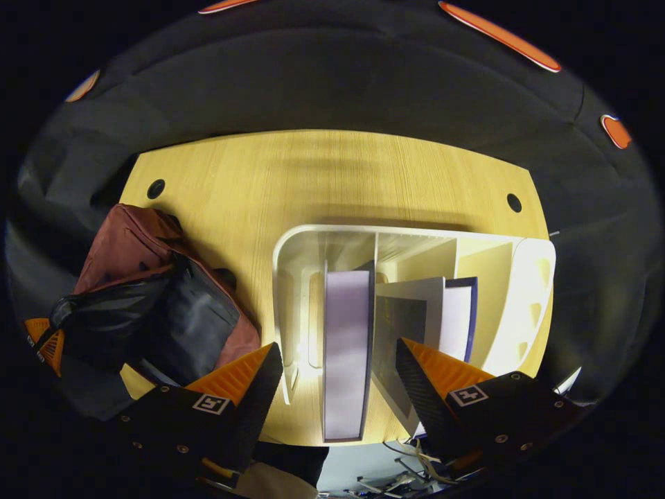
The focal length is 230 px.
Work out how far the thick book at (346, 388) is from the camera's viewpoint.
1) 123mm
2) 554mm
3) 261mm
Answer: 1
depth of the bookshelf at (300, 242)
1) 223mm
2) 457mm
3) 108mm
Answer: 1
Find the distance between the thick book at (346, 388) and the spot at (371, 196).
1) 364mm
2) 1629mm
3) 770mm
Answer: 1
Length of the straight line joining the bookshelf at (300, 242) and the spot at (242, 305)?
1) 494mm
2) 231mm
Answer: 2
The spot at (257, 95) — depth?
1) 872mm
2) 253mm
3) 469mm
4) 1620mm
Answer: 2
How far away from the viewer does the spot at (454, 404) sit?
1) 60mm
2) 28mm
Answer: 1
